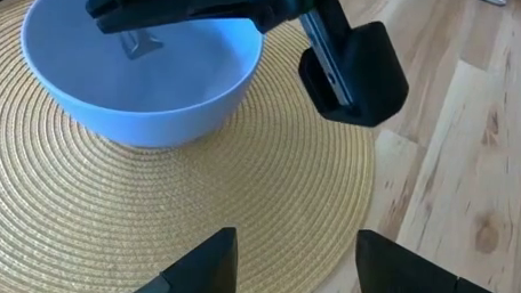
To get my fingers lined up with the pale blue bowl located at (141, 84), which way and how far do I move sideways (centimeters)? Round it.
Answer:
Roughly 11 cm to the left.
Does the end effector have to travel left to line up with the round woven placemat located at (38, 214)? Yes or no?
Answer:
yes
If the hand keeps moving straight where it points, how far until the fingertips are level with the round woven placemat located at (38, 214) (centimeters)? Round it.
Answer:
13 cm from the fingertips.
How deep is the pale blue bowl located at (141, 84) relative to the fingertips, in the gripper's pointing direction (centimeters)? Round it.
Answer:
Still 21 cm.
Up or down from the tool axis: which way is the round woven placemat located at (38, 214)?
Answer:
It's down in the gripper's frame.
